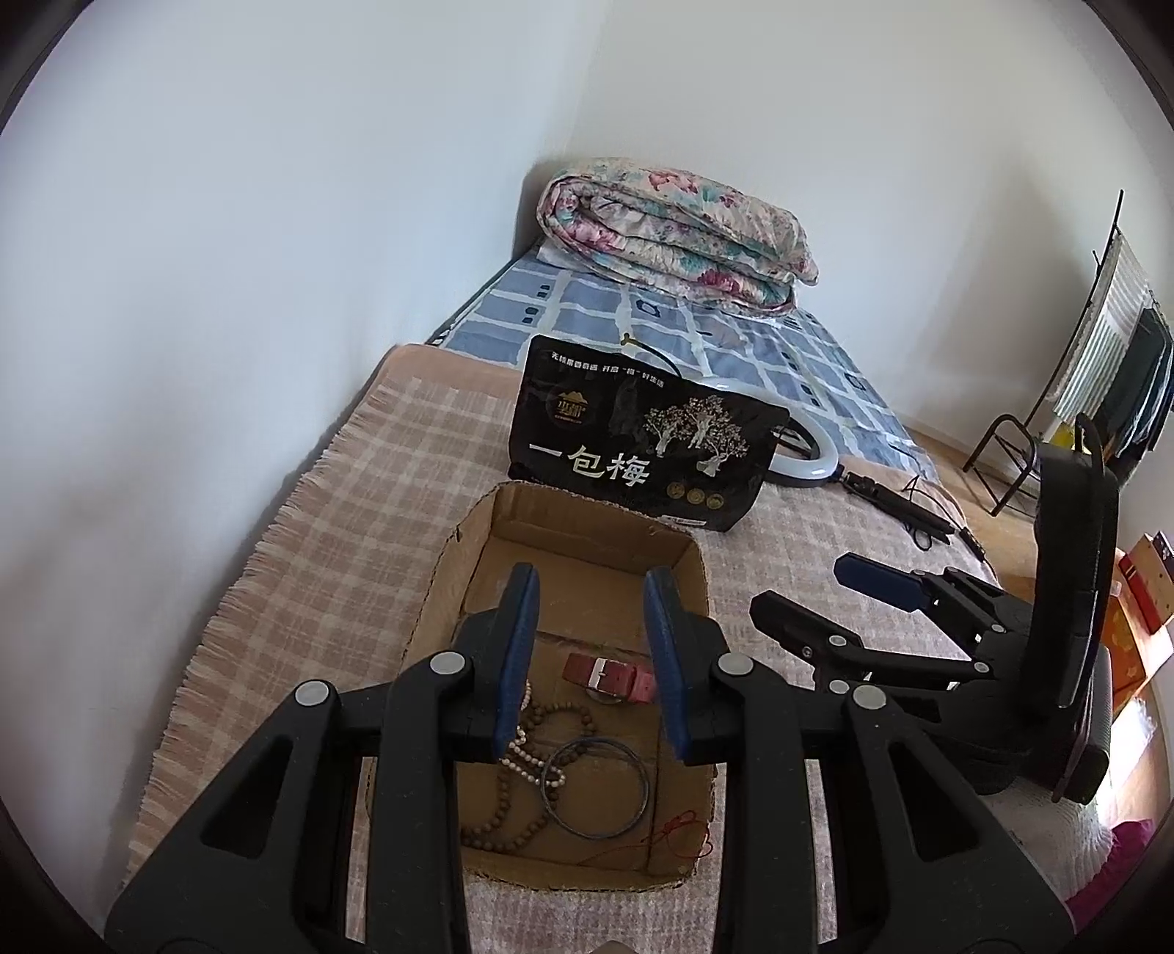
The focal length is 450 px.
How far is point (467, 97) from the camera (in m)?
0.448
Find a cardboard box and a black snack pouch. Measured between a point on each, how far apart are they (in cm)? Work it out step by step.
Cardboard box: at (593, 551), depth ≈ 36.3 cm
Black snack pouch: at (605, 425), depth ≈ 39.1 cm
Difference across the image ≈ 10.4 cm
Depth difference = 39.1 − 36.3 = 2.8 cm
Straight-line distance = √(difference across the image² + depth difference²) = √(10.4² + 2.8²) = 10.8 cm
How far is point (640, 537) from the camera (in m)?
0.350
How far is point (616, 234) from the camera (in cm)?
101.2
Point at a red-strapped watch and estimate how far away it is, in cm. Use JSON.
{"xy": [613, 677], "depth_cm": 25.6}
